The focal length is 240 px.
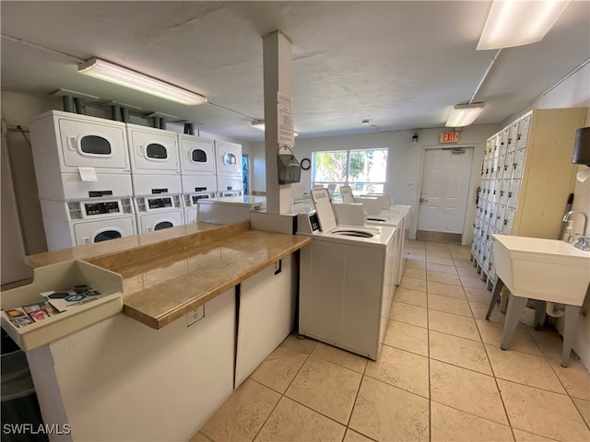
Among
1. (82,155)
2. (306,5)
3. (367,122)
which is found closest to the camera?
(306,5)

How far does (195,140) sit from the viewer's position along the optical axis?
156 inches

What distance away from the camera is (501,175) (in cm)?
290

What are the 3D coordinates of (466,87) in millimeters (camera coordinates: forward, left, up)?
(2793, -1978, 1551)

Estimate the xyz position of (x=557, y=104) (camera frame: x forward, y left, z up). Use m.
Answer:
(2.63, -2.85, 1.27)

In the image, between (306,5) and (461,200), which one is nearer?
(306,5)

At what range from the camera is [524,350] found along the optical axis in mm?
1978

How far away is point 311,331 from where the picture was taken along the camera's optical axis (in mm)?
2102

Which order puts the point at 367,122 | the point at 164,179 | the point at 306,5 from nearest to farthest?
the point at 306,5
the point at 164,179
the point at 367,122

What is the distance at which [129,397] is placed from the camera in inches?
40.2

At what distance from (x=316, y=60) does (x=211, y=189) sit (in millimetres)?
2867

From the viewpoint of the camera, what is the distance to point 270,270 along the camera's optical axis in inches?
70.2

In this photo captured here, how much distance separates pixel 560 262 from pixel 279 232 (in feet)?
6.85

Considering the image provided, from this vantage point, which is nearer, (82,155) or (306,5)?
(306,5)

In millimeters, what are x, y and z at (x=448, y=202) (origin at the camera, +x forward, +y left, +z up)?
(5234, -3327, 410)

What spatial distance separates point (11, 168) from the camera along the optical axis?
10.2 ft

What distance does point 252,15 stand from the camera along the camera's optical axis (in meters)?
1.61

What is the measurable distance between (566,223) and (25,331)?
11.5 feet

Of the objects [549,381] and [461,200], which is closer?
[549,381]

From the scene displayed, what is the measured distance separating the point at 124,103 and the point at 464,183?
628cm

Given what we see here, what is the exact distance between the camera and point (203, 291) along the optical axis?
1.01 meters

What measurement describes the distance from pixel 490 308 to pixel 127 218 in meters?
4.27

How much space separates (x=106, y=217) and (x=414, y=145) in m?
5.64
